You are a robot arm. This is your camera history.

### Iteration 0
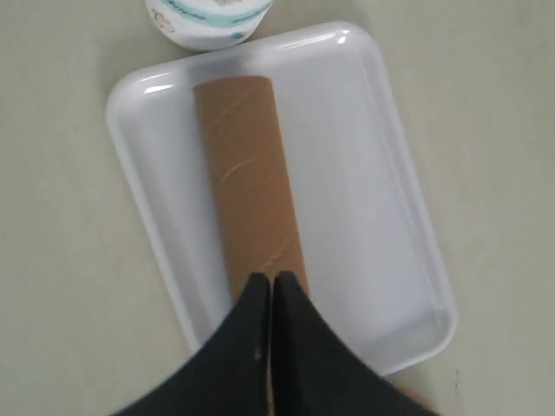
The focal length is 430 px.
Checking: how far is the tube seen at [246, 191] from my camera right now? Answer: around 25.5 centimeters
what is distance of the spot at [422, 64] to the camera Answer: around 32.9 centimeters

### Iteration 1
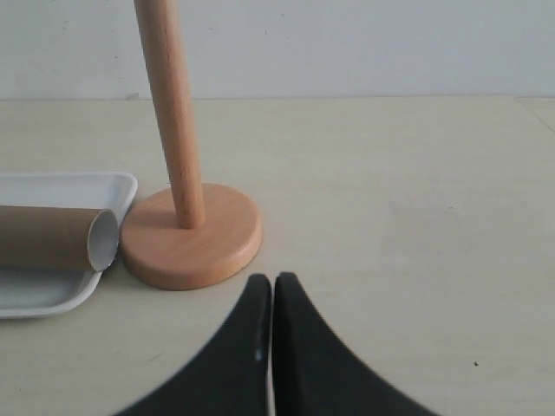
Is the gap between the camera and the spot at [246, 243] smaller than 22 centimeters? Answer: no
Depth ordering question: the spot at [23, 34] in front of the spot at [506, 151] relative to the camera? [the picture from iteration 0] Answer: yes
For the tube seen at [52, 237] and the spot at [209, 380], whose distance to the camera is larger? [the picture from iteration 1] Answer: the tube seen at [52, 237]
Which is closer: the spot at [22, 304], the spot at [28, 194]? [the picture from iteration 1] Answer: the spot at [22, 304]
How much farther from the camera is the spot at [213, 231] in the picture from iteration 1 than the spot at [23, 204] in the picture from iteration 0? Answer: 10.4 centimeters
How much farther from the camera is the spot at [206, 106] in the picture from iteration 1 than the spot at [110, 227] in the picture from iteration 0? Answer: 37.1 centimeters
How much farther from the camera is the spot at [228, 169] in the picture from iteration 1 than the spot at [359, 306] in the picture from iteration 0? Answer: 18.0 centimeters
